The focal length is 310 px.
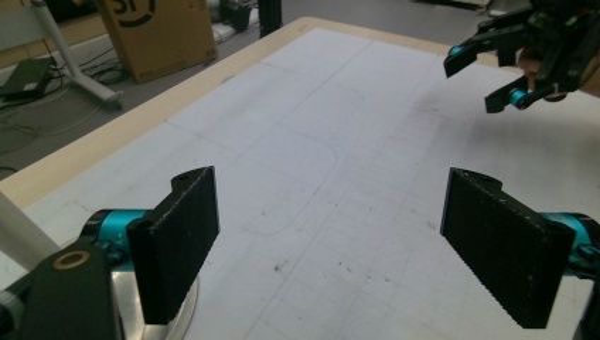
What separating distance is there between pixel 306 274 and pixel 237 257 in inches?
2.37

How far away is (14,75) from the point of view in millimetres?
1616

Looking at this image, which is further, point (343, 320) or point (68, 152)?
point (68, 152)

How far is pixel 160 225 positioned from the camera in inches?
2.70

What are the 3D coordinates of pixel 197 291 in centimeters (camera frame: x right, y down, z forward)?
(-8.0, 9.3, 23.7)

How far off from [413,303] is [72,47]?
8.322ft

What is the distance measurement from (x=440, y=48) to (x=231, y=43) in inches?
71.87

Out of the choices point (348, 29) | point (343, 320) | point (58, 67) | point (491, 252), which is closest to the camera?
point (491, 252)

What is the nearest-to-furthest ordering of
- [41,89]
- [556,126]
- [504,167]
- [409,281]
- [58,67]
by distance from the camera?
[409,281], [504,167], [556,126], [41,89], [58,67]

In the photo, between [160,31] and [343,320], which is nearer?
[343,320]

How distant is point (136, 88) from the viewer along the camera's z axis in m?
1.673

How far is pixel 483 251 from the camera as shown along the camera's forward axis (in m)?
0.083

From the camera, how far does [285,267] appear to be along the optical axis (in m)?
0.253

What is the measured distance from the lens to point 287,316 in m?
0.224

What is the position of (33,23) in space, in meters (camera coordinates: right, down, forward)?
(-1.217, -0.669, 1.393)

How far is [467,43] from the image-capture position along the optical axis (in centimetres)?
36.2

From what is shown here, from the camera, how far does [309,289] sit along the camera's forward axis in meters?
0.239

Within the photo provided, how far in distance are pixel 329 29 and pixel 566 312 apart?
63.2 centimetres

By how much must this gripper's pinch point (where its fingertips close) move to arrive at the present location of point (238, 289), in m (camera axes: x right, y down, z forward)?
(-0.058, 0.085, 0.124)

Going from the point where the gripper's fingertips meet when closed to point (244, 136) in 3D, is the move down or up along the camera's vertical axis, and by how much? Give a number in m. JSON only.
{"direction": "up", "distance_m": 0.048}

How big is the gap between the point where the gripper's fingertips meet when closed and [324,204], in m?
0.190

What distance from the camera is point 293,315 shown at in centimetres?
22.5

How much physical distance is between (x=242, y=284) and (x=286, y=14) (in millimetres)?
2790

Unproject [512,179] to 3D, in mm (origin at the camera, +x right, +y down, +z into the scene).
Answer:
(229, 10, 328)

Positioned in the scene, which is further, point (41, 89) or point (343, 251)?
point (41, 89)

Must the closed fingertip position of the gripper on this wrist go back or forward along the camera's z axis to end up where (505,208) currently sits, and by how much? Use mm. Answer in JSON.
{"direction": "back", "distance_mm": 39}

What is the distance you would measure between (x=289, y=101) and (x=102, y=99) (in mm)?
1435
